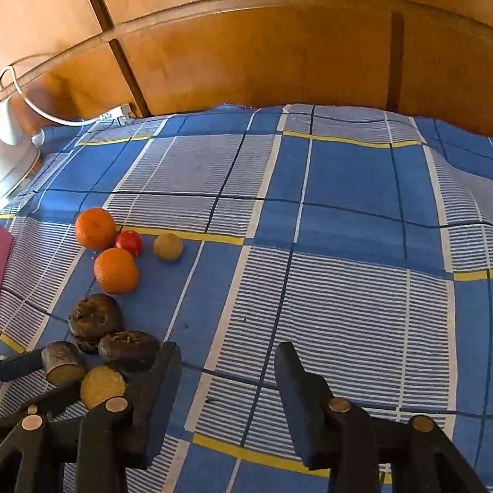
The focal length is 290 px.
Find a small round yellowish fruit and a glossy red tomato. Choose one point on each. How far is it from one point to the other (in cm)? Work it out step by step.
Small round yellowish fruit: pixel (168, 247), depth ≈ 23.4 cm
Glossy red tomato: pixel (129, 241), depth ≈ 24.0 cm
Difference in the image plane ≈ 3.7 cm
Depth difference = 24.0 − 23.4 = 0.6 cm
Straight-line distance = √(difference in the image plane² + depth difference²) = √(3.7² + 0.6²) = 3.7 cm
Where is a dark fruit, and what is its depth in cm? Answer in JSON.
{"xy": [129, 352], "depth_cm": 17.0}
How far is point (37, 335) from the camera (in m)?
0.23
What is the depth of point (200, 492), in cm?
14.4
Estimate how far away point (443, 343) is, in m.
0.16
